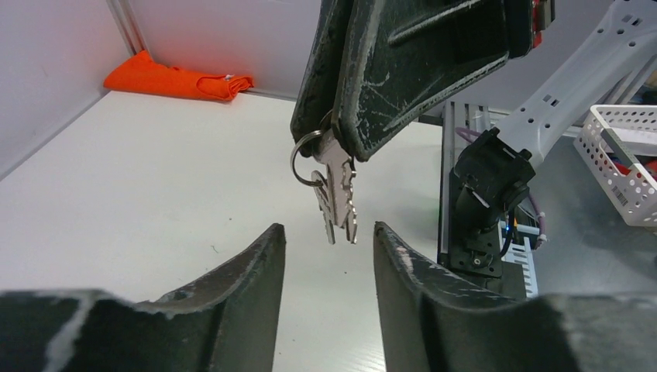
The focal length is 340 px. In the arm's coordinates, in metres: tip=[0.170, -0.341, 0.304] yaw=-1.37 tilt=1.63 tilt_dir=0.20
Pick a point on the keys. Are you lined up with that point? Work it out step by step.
Keys: pixel (338, 198)
Spot straight below the gripper: (329, 228)
Error right in the picture: about 0.004 m
Error up in the picture: about -0.018 m (as if seen from straight overhead; perspective puts the point's pixel above the landing spot)
Picture right, in the arm's axes = (cos(yaw), sin(yaw)) = (cos(-1.37), sin(-1.37)) = (0.199, -0.980)
Picture up, in the arm's axes = (-sin(yaw), cos(yaw)) = (0.980, 0.199)
Move = error right * picture right + error up * picture up = 0.004 * (0.199, -0.980) + (-0.018) * (0.980, 0.199) = (-0.017, -0.008) m
Goal = tip + move = (0.170, -0.341) + (-0.017, -0.008) = (0.153, -0.349) m
Length of the move = sqrt((-0.017)^2 + (-0.008)^2) = 0.019 m
Lined up (within 0.02 m)? 0.019 < 0.02, so yes
